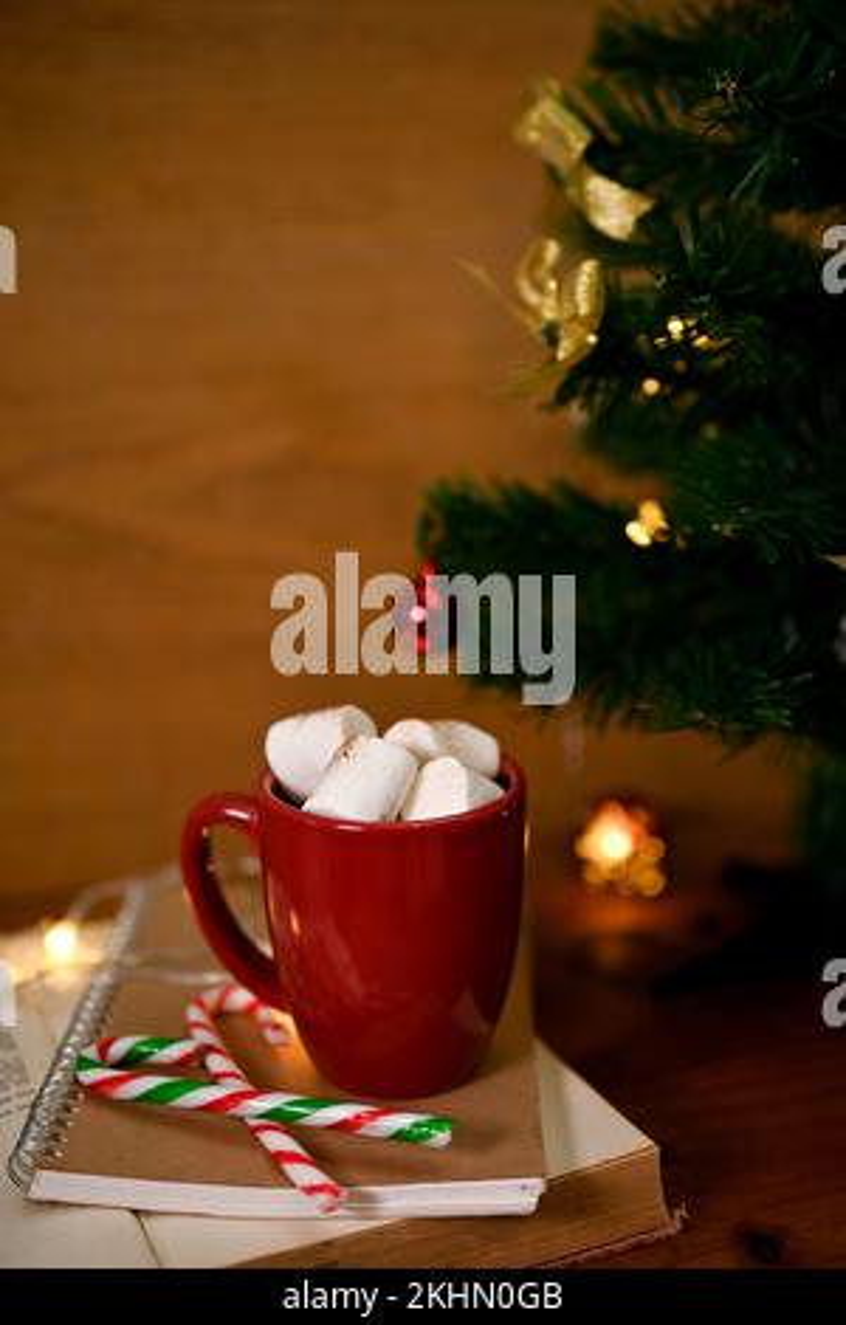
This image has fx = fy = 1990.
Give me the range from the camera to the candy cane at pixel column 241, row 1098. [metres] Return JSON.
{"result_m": 0.674}
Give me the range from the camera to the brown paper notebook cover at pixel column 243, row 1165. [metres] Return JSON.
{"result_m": 0.650}
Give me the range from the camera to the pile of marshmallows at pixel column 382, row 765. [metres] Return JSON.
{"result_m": 0.665}
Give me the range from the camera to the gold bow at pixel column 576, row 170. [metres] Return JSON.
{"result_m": 0.766}
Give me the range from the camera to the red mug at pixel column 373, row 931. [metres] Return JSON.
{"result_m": 0.660}
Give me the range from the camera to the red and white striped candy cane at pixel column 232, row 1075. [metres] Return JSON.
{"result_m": 0.692}
